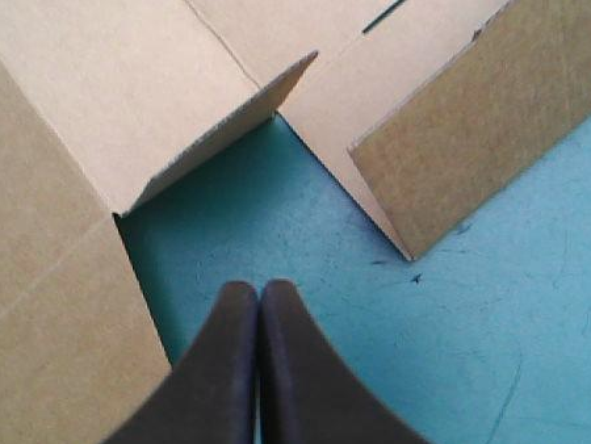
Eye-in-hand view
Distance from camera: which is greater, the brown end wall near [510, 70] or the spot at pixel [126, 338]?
spot at pixel [126, 338]

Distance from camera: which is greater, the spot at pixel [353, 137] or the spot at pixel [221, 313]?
spot at pixel [353, 137]

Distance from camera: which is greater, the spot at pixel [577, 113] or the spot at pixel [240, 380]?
spot at pixel [577, 113]

